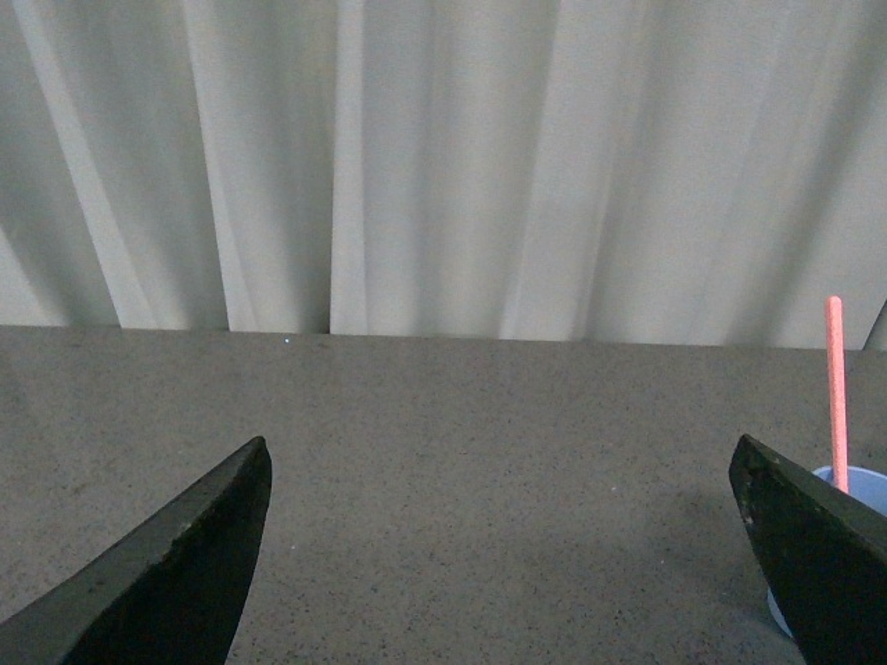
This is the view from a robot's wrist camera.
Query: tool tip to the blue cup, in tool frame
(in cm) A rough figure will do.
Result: right by 26; down by 18; forward by 18
